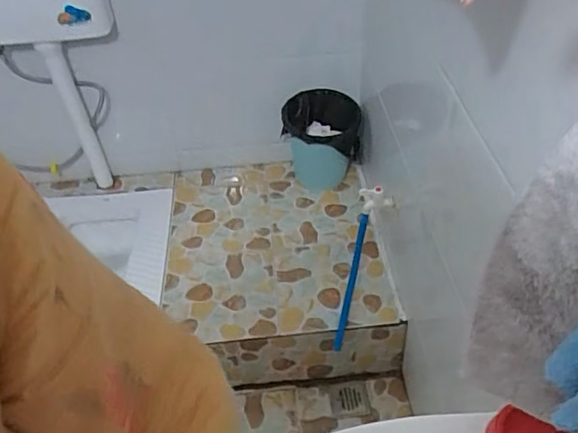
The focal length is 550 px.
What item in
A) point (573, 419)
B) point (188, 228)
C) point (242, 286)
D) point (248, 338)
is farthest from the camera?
point (188, 228)

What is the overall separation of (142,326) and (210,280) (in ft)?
4.086

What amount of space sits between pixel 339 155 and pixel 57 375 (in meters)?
1.573

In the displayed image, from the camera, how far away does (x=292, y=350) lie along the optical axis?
4.734ft

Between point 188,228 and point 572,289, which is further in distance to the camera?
point 188,228

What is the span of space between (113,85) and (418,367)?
125.0 centimetres

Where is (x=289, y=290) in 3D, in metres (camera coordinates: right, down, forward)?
(0.004, 0.204, 1.546)

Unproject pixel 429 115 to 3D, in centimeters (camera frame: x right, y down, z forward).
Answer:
(43.5, -31.1, 167.5)

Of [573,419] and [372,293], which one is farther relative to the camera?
[372,293]

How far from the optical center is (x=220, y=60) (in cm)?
167.1

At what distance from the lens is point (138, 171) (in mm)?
1954

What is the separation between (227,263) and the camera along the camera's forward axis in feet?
5.338

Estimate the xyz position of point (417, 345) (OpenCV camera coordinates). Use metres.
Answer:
(0.340, 0.337, 1.442)

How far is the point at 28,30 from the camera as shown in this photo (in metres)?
1.540

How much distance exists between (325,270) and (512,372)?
128.6cm

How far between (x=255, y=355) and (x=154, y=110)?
0.890 metres

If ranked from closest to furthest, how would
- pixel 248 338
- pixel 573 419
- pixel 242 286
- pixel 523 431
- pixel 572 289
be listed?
pixel 573 419 → pixel 572 289 → pixel 523 431 → pixel 248 338 → pixel 242 286

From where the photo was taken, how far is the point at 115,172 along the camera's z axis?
6.407 feet

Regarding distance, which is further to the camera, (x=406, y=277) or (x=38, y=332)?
(x=406, y=277)

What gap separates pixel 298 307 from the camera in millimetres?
1464

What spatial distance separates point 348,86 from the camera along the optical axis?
172.6cm

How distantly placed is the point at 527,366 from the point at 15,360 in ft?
0.892

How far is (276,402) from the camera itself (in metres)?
1.526
